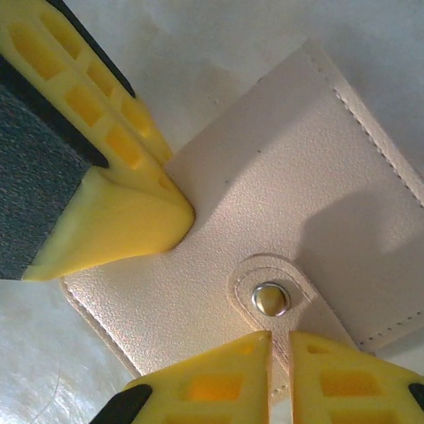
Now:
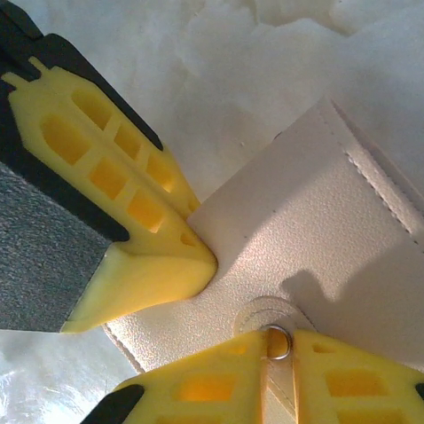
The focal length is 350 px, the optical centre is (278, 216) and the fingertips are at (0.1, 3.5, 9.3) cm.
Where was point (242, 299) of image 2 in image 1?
[221, 250]
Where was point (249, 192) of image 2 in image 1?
[232, 134]
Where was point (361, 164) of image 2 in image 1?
[348, 99]
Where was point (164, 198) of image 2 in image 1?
[140, 141]
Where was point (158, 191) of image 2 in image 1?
[134, 132]
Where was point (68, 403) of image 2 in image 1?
[15, 394]
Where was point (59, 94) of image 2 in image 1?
[27, 9]
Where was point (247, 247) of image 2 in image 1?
[229, 192]
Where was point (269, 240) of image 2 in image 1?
[253, 184]
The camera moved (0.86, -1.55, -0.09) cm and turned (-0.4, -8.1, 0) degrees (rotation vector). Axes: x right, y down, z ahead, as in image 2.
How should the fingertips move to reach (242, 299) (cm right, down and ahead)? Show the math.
Same point in image 1: (221, 250)
Lens distortion: small
Without the rotation = (221, 250) rotated by (0.4, 8.1, 0) degrees = (271, 247)
Disparity in y = 247 − 299 = -52 px
Pixels from centre = 247 − 216 = 31 px
Depth = (focal length × move down − pixels from centre × move ahead) ÷ disparity = (350 × (-1.55) − 31 × (-0.09)) ÷ (-52) = (-542.5 − (-2.79)) ÷ (-52) = -539.71 ÷ (-52) = 10.4 cm
Right of the camera = (x − centre x) × depth ÷ focal length = (242 − 278) × 10.4 ÷ 350 = -1.1 cm
Down from the camera = (y − centre y) × depth ÷ focal length = (299 − 216) × 10.4 ÷ 350 = 2.5 cm
Offset = (right, down, depth) − fingertips = (-1.1, 2.5, 10.4) − (0.1, 3.5, 9.3) = (-1.2, -1.0, 1.1) cm
Between the fingers? maybe
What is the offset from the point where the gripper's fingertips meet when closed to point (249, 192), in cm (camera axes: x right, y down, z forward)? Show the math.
Same point in image 1: (232, 134)
Lens distortion: small
Without the rotation = (232, 134) rotated by (0.4, 8.1, 0) degrees = (282, 132)
Disparity in y = 132 − 192 = -60 px
Pixels from centre = 132 − 216 = -84 px
Depth = (focal length × move down − pixels from centre × move ahead) ÷ disparity = (350 × (-1.55) − (-84) × (-0.09)) ÷ (-60) = (-542.5 − 7.56) ÷ (-60) = -550.06 ÷ (-60) = 9.2 cm
Right of the camera = (x − centre x) × depth ÷ focal length = (249 − 278) × 9.2 ÷ 350 = -0.8 cm
Down from the camera = (y − centre y) × depth ÷ focal length = (192 − 216) × 9.2 ÷ 350 = -0.6 cm
Offset = (right, down, depth) − fingertips = (-0.8, -0.6, 9.2) − (0.1, 3.5, 9.3) = (-0.9, -4.1, -0.1) cm
Between the fingers? no
